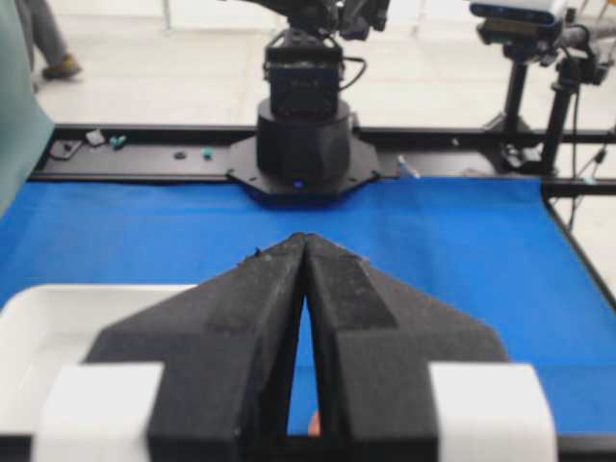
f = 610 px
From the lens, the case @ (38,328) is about 53.8 centimeters away.
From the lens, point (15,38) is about 68.8 centimeters away.
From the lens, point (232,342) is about 8.6 centimeters away.
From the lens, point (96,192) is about 79.4 centimeters away.
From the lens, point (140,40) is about 410.4 centimeters away.
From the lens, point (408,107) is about 312.0 centimeters away.
